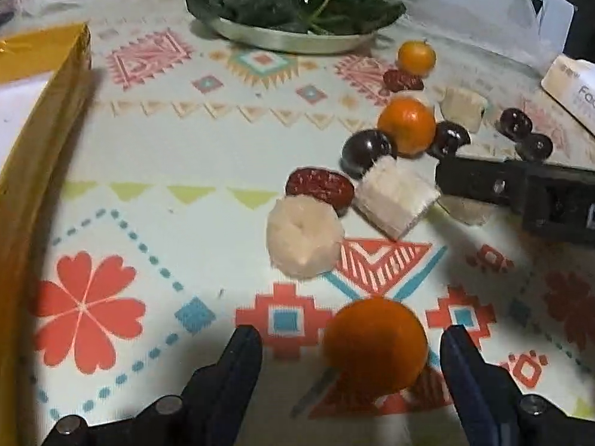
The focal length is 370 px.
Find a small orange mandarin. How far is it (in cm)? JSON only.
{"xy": [376, 339], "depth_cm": 11.4}
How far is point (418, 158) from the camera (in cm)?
22.4
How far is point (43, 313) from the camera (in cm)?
10.5
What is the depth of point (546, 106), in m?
0.370
